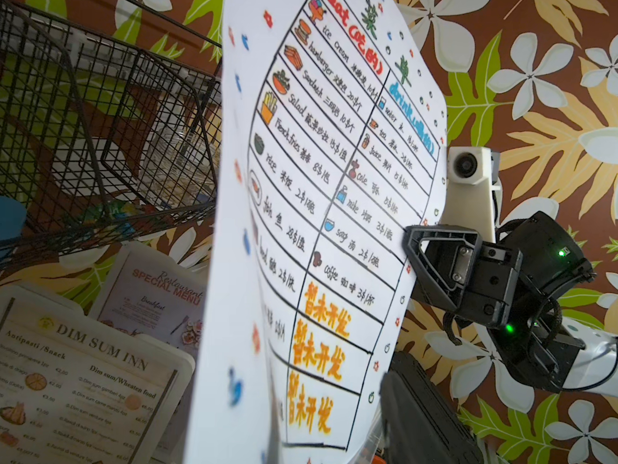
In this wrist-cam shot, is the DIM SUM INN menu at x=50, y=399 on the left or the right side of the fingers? left
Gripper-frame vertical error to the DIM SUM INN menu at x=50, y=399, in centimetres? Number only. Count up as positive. -17
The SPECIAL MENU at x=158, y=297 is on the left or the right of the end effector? left
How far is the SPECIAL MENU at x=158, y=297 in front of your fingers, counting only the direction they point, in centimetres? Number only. 23
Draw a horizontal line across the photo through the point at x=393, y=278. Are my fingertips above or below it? below
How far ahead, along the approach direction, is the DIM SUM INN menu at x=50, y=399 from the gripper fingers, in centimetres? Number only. 11
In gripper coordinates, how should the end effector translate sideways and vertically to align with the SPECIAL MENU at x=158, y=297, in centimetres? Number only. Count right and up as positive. [-21, -17]
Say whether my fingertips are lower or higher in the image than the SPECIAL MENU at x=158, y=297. lower
